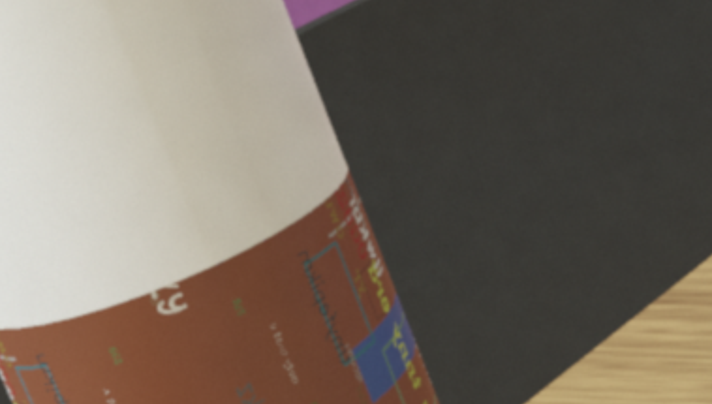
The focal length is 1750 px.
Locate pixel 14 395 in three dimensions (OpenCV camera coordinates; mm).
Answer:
(-73, 41, 387)

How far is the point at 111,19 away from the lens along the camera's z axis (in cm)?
34.6

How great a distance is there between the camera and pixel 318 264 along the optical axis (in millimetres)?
371

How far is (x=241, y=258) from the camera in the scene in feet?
1.183

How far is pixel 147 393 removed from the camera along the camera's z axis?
36.3 cm

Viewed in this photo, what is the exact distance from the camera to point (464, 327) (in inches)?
37.77

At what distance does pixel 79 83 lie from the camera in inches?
13.65

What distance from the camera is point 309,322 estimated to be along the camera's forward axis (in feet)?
1.210

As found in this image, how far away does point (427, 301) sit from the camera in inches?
37.13

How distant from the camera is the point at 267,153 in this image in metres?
0.365
